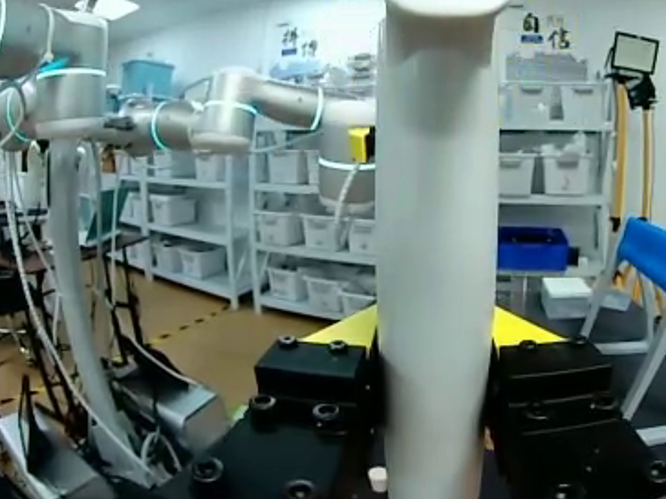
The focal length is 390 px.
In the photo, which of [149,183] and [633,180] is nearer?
[633,180]

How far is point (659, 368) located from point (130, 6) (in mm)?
4531

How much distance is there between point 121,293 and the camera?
3114mm

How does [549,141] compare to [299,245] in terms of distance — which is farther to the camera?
[299,245]

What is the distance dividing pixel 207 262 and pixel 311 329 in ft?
4.06

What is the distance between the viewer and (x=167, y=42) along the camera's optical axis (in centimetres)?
366.4

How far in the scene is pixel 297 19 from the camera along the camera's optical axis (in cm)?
290.6

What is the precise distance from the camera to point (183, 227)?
10.797ft

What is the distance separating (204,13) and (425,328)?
429.2 cm

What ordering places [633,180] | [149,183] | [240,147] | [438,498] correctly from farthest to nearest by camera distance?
[149,183] > [633,180] > [240,147] > [438,498]

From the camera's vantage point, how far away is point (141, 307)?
9.337 ft

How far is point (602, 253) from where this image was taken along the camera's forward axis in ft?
6.71

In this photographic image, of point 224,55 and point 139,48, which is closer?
point 224,55

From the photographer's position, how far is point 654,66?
1.30 meters

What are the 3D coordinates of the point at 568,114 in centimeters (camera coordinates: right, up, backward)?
(127.6, 72.0, -173.5)

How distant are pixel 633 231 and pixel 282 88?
0.78 metres

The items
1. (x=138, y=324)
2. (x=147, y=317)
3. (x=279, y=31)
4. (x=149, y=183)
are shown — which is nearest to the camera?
(x=138, y=324)

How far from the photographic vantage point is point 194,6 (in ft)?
10.36

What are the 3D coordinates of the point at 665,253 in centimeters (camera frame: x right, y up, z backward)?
(39.8, -2.7, -34.7)

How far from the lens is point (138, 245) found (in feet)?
12.14

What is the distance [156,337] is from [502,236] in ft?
7.98

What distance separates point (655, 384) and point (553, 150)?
1656 millimetres

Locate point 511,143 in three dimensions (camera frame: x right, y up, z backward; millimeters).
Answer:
(1167, 686, -2279)
